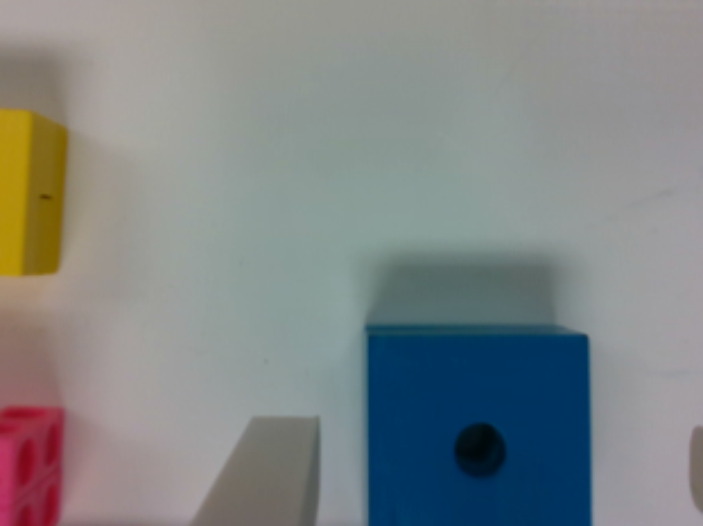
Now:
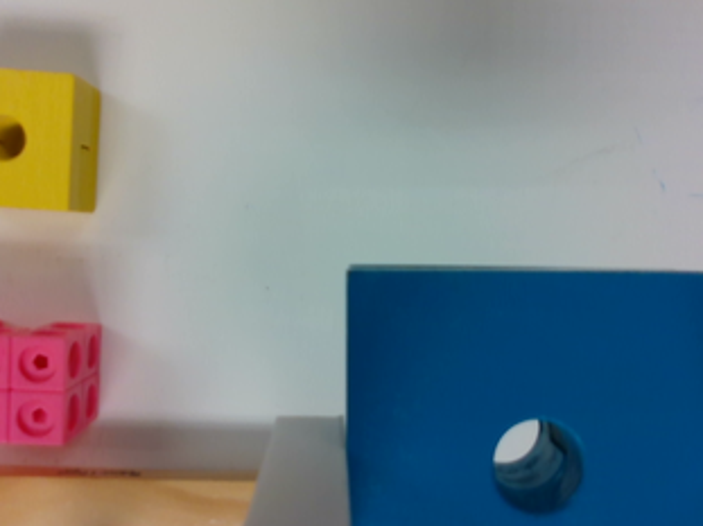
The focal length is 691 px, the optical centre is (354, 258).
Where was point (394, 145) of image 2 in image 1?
[426, 161]
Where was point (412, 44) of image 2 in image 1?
[450, 23]
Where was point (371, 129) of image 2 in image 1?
[395, 140]
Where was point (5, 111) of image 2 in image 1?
out of view
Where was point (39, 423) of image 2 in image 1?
out of view
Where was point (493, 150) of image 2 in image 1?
[562, 166]
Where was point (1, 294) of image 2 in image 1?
out of view
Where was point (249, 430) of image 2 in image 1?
out of view
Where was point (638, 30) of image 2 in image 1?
out of view
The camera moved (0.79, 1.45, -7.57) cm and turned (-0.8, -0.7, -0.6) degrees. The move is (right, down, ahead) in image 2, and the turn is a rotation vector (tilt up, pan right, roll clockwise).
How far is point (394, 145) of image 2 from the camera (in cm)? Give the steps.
Match in image 1: (426, 161)
Lens distortion: small
With the camera's turn undone = (426, 161) rotated by (0.8, 0.7, 0.6) degrees = (436, 152)
Parallax in x = 436 - 394 = 42 px
Pixels from centre = 436 - 354 = 82 px
Depth = (focal length * move right - pixels from centre * move ahead) / parallax = (691 * 0.79 - 82 * (-7.57)) / 42 = (545.89 - (-620.74)) / 42 = 1166.63 / 42 = 27.8 cm
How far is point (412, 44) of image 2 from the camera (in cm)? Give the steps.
Match in image 1: (450, 23)
Lens distortion: small
With the camera's turn undone = (450, 23) rotated by (0.8, 0.7, 0.6) degrees = (462, 13)
Parallax in x = 462 - 412 = 50 px
Pixels from centre = 462 - 354 = 108 px
Depth = (focal length * move right - pixels from centre * move ahead) / parallax = (691 * 0.79 - 108 * (-7.57)) / 50 = (545.89 - (-817.56)) / 50 = 1363.45 / 50 = 27.3 cm
